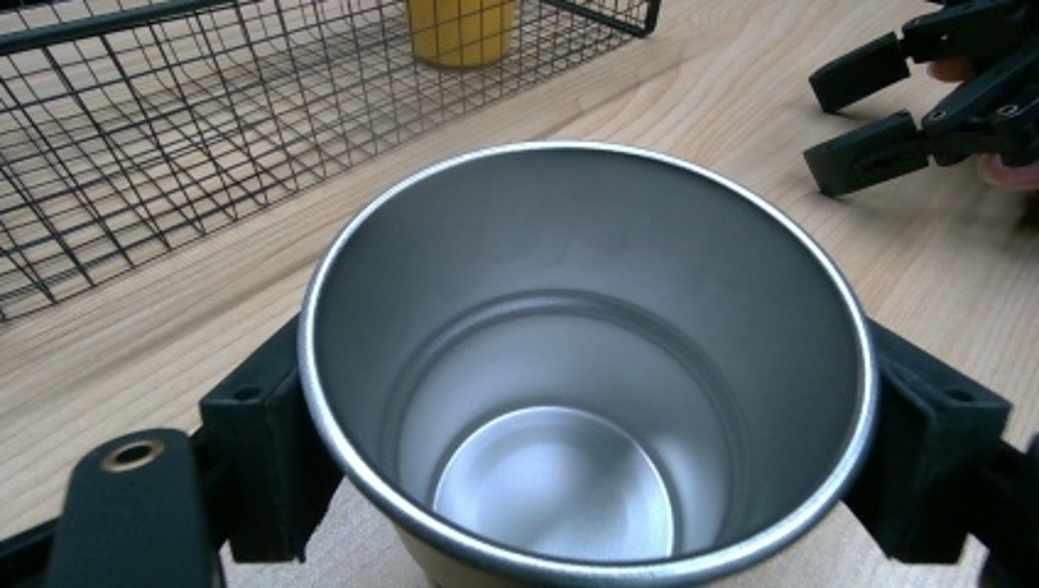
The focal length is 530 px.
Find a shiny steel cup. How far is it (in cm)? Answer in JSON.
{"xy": [589, 368], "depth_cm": 12.9}
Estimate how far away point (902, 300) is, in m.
0.194
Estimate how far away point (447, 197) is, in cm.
8.6
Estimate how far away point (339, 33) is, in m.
0.338
